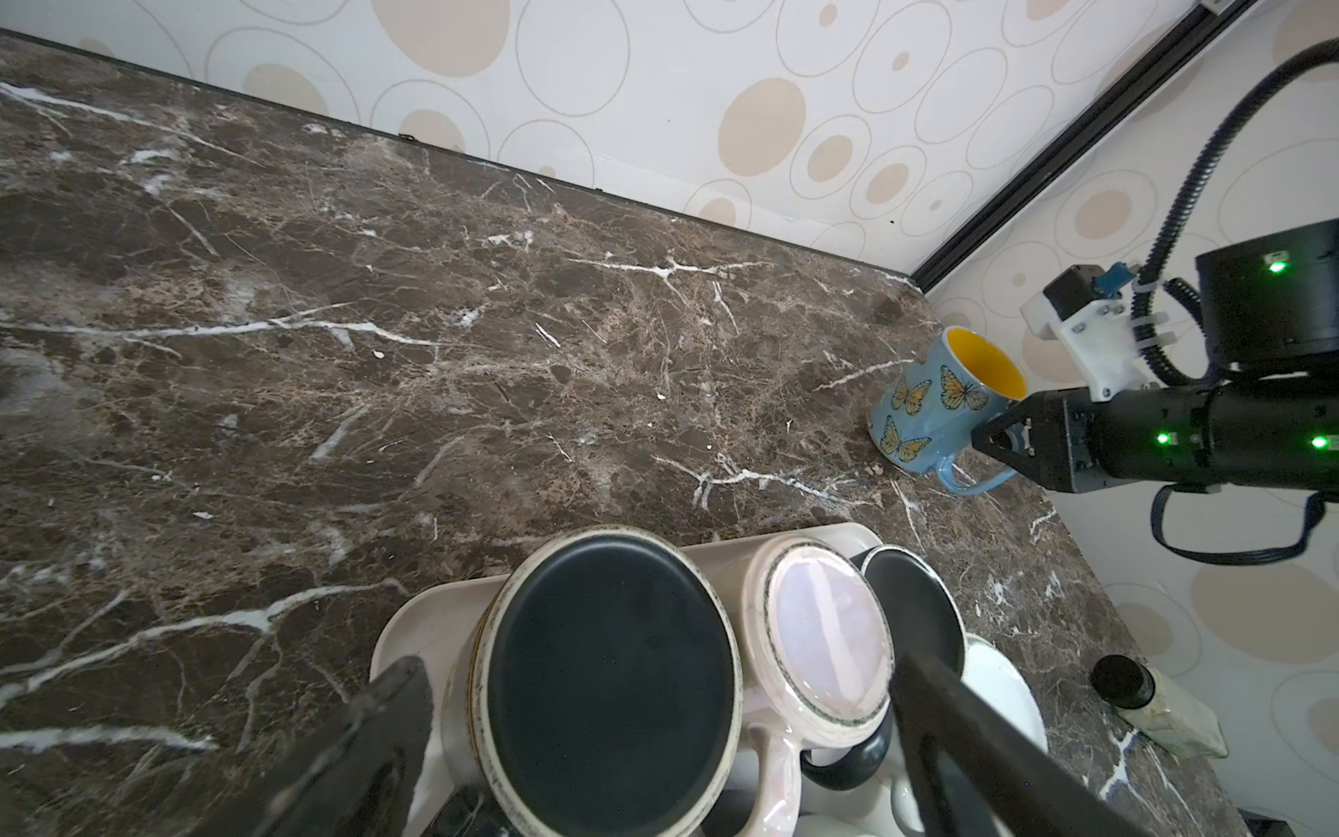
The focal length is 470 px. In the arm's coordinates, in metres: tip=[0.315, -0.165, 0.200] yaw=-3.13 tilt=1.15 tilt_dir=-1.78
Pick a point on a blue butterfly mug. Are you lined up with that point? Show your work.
Blue butterfly mug: pixel (950, 390)
Spot straight below the gripper: (557, 728)
Gap right in the picture: about 0.326 m
Gap up in the picture: about 0.247 m
Picture right, in the arm's axes = (cos(yaw), sin(yaw)) = (cos(-3.13), sin(-3.13)) = (-1.000, -0.012)
Picture up, in the arm's axes = (-sin(yaw), cos(yaw)) = (0.012, -1.000)
Move = gap right * picture right + gap up * picture up = 0.326 * (-1.000, -0.012) + 0.247 * (0.012, -1.000) = (-0.323, -0.251) m
Goal = tip + move = (0.315, -0.165) + (-0.323, -0.251) = (-0.008, -0.416) m
Distance to move = sqrt((-0.323)^2 + (-0.251)^2) = 0.409 m
Lined up (within 0.02 m)? 0.409 >= 0.02, so no
